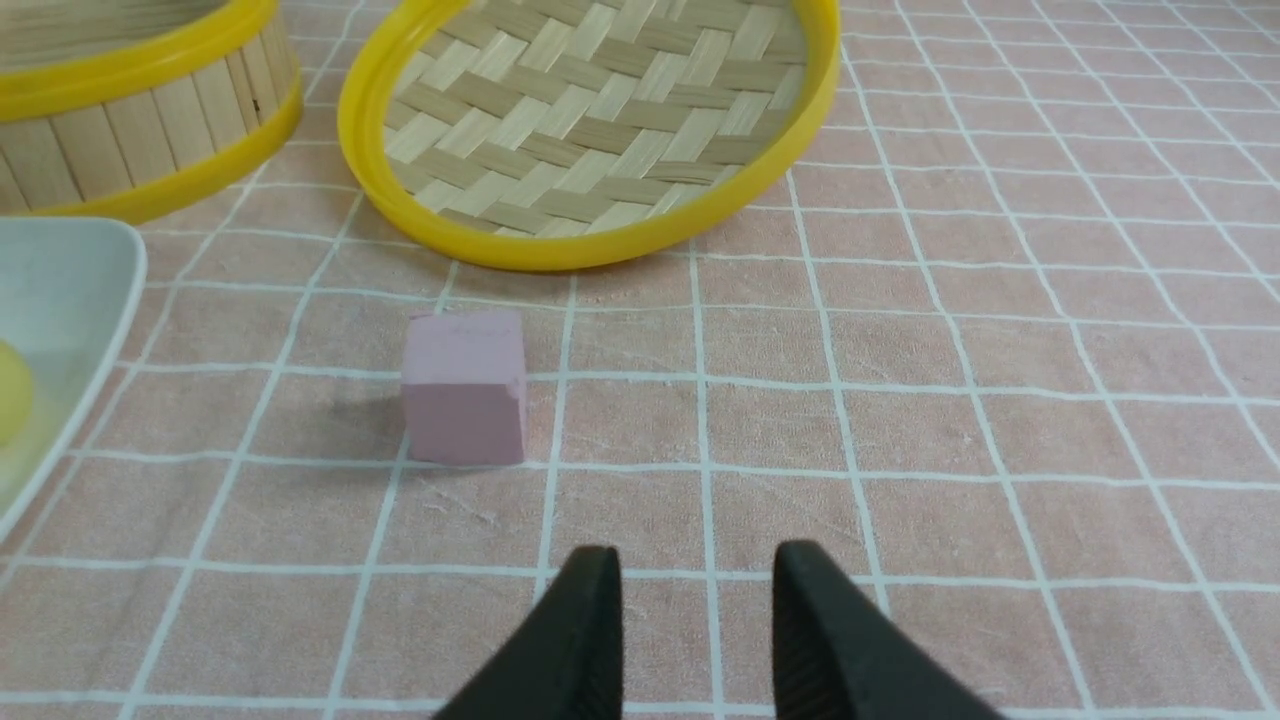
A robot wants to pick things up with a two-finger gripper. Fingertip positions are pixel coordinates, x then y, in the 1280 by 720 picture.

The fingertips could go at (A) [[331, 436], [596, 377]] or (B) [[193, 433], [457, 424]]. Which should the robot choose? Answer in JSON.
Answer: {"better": "A", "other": "finger_hits_object"}

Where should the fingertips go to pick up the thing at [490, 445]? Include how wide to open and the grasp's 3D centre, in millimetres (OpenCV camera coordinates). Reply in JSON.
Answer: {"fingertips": [[380, 416], [559, 405]], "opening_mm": 56, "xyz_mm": [-60, 11, 292]}

